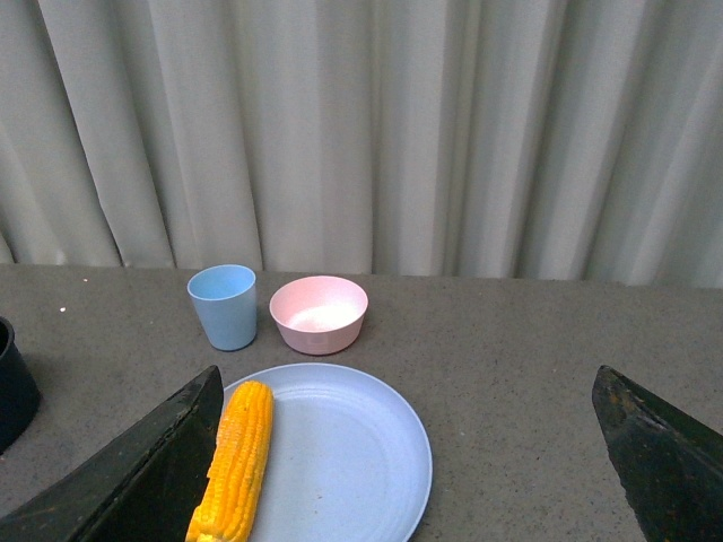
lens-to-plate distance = 0.407 m
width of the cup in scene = 0.067 m
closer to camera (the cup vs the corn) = the corn
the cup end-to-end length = 0.104 m
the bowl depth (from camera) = 0.595 m
